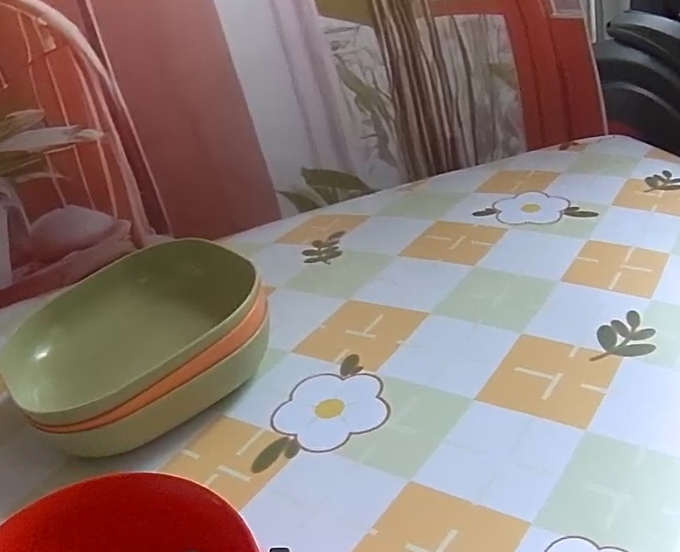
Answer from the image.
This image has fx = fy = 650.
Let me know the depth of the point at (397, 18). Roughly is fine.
Roughly 25 in from the viewpoint.

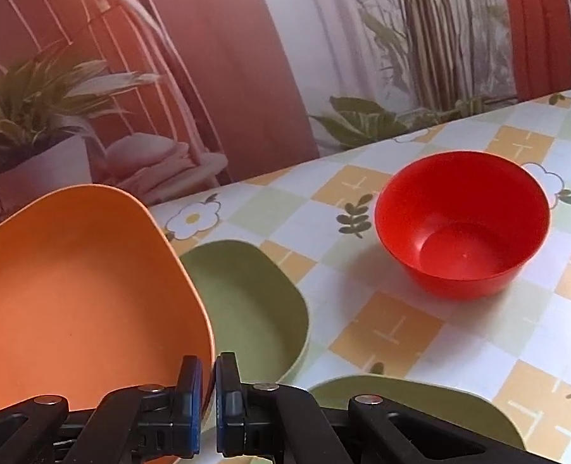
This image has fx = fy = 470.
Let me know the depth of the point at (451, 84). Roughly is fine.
Roughly 22 in from the viewpoint.

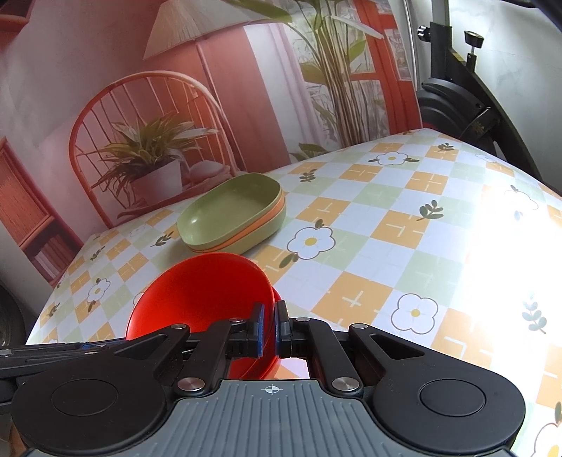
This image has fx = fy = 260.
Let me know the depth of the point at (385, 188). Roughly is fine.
Roughly 14 in from the viewpoint.

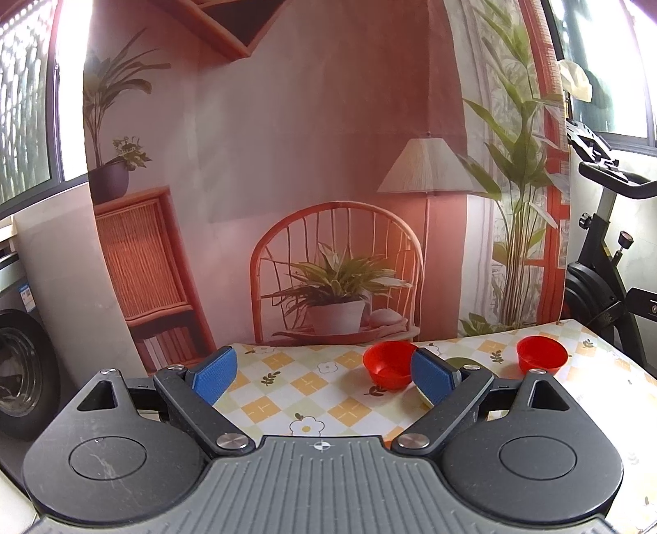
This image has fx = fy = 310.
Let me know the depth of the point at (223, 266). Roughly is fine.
Roughly 27 in from the viewpoint.

